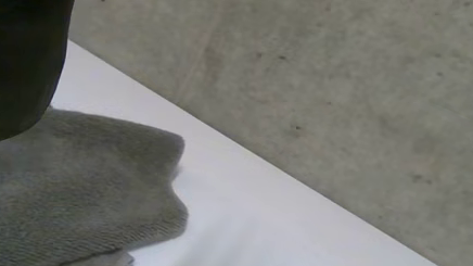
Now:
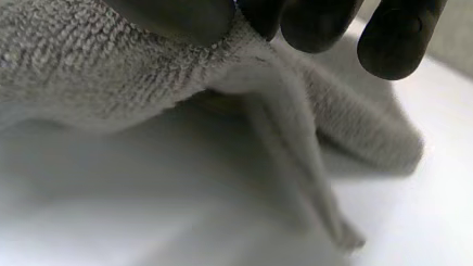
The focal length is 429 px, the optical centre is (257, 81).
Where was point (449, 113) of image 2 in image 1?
[244, 197]
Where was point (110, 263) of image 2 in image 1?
out of view
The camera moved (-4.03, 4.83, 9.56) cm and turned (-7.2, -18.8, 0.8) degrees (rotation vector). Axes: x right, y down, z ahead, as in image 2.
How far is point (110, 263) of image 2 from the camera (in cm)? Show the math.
Same point in image 1: out of view, so can't triangulate
Depth by eye: about 19.6 cm
